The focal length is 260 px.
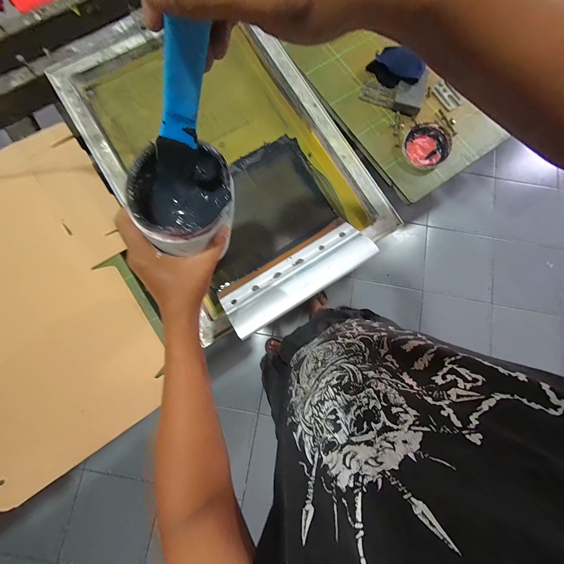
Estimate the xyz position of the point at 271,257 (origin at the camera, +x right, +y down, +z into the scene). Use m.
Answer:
(-0.021, -0.051, 0.531)

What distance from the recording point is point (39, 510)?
1143 mm

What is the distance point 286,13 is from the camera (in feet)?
0.382

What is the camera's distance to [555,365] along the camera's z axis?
1.486 metres

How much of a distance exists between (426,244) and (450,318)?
17.46 inches

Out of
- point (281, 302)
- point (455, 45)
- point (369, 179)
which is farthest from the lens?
point (369, 179)

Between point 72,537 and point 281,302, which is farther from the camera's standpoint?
point 72,537

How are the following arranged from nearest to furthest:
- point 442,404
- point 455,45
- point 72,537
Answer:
point 455,45 < point 442,404 < point 72,537

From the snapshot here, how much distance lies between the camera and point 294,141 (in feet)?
1.861

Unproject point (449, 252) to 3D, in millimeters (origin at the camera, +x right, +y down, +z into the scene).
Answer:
(1227, -219, 1874)

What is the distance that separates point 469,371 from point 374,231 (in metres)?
0.335

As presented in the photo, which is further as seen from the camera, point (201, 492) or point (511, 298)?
point (511, 298)

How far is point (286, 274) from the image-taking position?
0.485 m

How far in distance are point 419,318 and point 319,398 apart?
4.465 ft

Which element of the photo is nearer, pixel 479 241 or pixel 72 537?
pixel 72 537

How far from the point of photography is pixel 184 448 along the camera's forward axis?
0.922 ft

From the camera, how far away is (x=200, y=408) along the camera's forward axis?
0.302m

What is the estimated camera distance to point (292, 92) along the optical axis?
1.850 ft

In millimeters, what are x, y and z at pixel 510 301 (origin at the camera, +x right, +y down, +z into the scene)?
(1547, 132, 1731)

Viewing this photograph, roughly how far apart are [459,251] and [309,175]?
1.752m

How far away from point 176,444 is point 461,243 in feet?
6.849

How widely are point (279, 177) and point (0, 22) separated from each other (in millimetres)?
693

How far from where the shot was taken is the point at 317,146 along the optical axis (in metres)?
0.565
